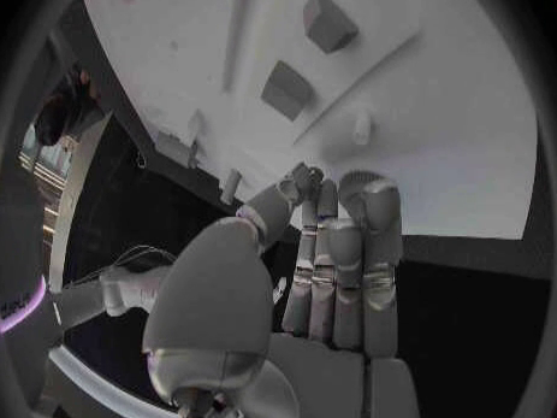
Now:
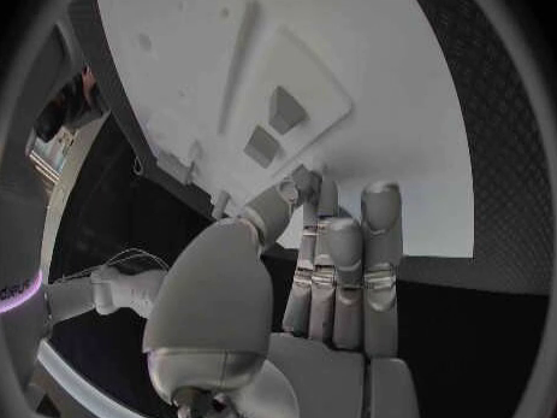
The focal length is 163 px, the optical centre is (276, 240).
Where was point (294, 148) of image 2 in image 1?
[331, 93]
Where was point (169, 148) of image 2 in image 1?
[166, 126]
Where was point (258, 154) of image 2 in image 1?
[282, 99]
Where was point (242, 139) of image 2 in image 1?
[256, 90]
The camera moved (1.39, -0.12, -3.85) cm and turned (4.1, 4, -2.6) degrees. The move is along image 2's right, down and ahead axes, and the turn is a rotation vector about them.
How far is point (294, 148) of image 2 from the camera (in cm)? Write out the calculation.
Same point in image 1: (331, 93)
Lens distortion: too large to triangulate
Depth by eye ≈ 11.4 cm
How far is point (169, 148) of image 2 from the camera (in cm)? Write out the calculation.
Same point in image 1: (166, 126)
Lens distortion: too large to triangulate
Depth by eye ≈ 20.1 cm
